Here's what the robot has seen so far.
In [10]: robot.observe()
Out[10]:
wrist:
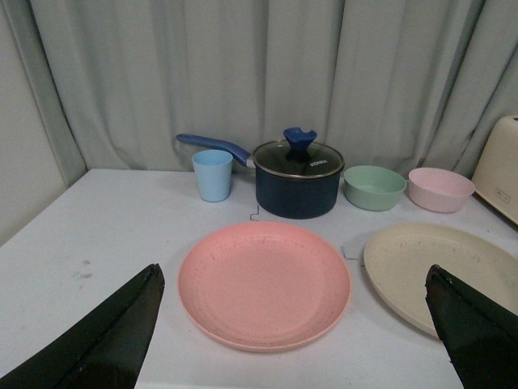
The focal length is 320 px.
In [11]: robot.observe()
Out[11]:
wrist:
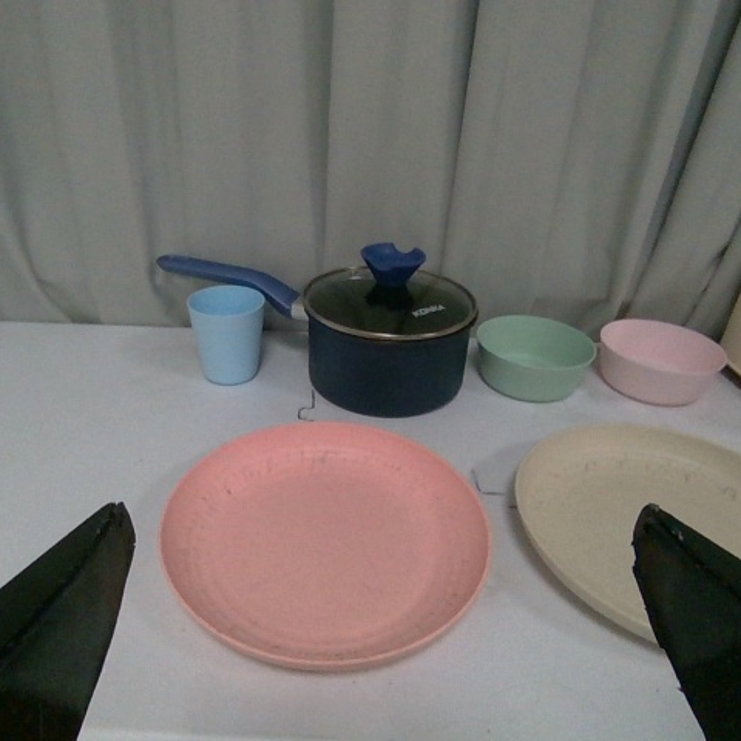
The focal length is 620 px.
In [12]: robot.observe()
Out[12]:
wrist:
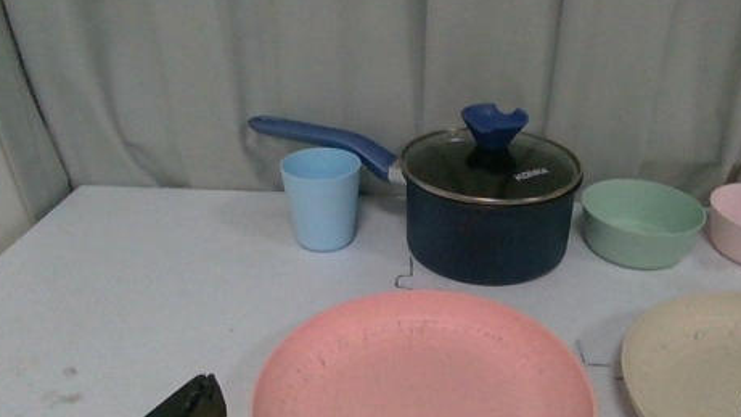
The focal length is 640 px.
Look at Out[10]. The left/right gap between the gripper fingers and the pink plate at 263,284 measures 0.2 centimetres to the left.
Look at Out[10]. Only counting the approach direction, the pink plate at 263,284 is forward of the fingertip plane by 24.7 centimetres.
